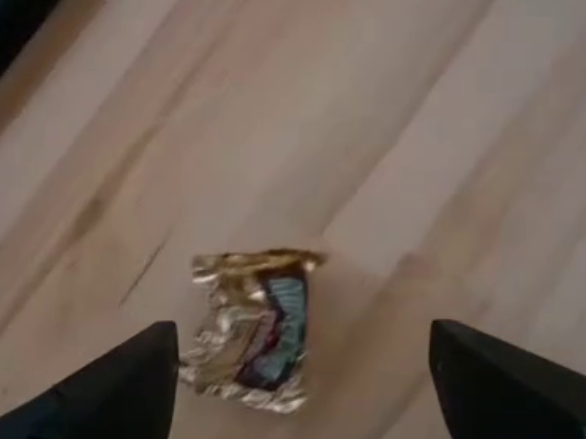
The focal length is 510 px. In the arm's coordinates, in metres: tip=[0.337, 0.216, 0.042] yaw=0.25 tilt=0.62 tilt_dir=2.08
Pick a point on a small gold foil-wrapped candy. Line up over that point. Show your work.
Small gold foil-wrapped candy: pixel (242, 363)
Going straight down, the gripper lands at: (308, 352)
Error right in the picture ≈ -0.017 m
Error up in the picture ≈ -0.003 m
Picture right, in the arm's axes = (cos(yaw), sin(yaw)) = (cos(0.25), sin(0.25)) = (0.969, 0.247)
Picture up, in the arm's axes = (-sin(yaw), cos(yaw)) = (-0.247, 0.969)
Move = error right × picture right + error up × picture up = -0.017 × (0.969, 0.247) + (-0.003) × (-0.247, 0.969) = (-0.016, -0.007) m
New position = tip + move = (0.337, 0.216) + (-0.016, -0.007) = (0.321, 0.209) m
Length of the move = √((-0.016)² + (-0.007)²) = 0.017 m
Already lined up (within 0.02 m)? 0.017 < 0.02, so yes
